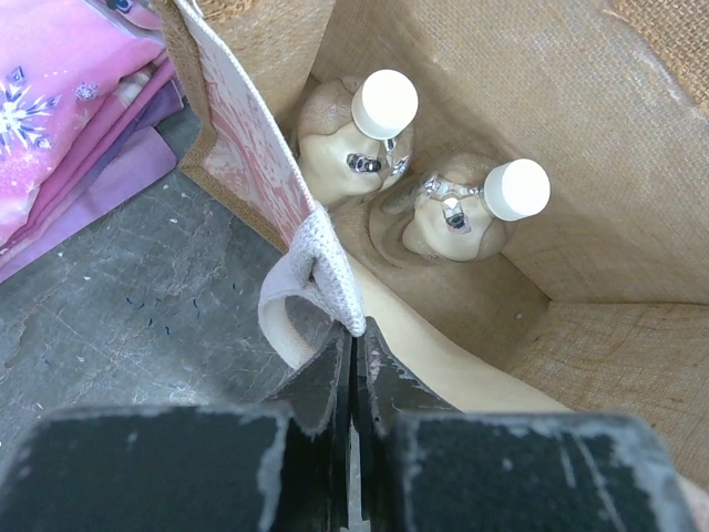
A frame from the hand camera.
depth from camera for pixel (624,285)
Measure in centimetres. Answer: 34.0 cm
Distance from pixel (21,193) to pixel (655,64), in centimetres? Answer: 36.1 cm
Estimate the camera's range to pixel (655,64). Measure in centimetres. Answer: 20.0 cm
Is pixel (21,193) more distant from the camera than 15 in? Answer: no
